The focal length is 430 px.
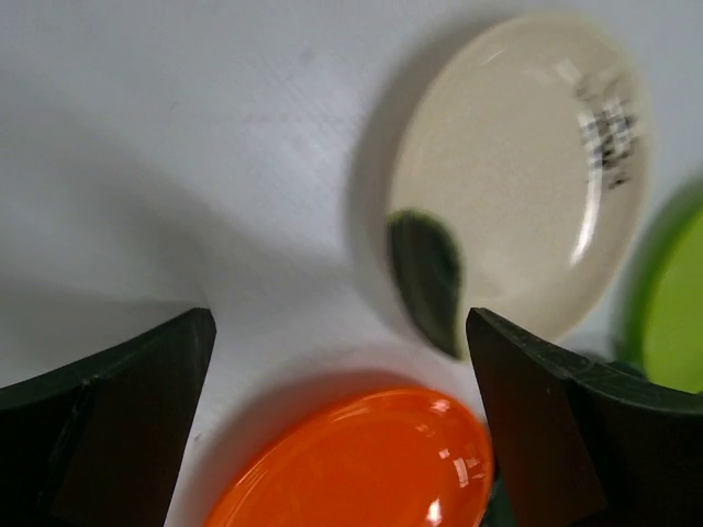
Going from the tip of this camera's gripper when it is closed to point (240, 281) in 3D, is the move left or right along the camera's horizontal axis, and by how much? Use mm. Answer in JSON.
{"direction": "left", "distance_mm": 35}

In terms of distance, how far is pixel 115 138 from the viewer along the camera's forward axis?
0.126m

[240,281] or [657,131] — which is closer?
[240,281]

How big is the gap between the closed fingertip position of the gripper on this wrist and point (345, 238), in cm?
3.4

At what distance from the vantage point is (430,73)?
16.4 cm

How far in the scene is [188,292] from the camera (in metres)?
0.147

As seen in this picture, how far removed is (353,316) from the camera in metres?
0.179

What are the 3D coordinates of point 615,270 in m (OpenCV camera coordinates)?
(0.145, 0.000, 0.237)

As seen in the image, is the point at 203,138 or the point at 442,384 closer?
the point at 203,138

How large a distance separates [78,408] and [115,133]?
0.083 metres

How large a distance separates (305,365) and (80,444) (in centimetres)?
10.2

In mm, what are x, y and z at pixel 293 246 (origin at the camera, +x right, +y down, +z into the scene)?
(-22, -9, 159)

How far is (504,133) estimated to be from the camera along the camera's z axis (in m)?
0.187

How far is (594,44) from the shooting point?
0.631 feet

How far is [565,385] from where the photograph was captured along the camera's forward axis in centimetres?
8.2

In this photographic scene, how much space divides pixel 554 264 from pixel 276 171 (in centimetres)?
15.6

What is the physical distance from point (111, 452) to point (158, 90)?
100mm

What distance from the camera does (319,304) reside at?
171mm

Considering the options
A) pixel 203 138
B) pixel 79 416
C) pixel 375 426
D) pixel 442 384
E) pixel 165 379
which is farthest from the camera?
pixel 442 384

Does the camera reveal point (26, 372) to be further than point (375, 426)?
No

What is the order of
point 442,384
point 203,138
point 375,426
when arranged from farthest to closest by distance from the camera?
point 442,384 → point 375,426 → point 203,138

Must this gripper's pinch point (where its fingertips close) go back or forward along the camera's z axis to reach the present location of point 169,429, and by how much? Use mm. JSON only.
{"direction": "back", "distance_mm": 34}

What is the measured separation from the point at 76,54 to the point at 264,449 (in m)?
0.143

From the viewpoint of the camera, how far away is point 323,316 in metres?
0.173

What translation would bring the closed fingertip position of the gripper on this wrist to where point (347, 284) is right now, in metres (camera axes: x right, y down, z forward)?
(0.003, -0.010, 0.025)

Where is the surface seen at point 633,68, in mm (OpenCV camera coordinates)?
(138, -100, 210)

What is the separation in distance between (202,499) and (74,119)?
14.6 centimetres
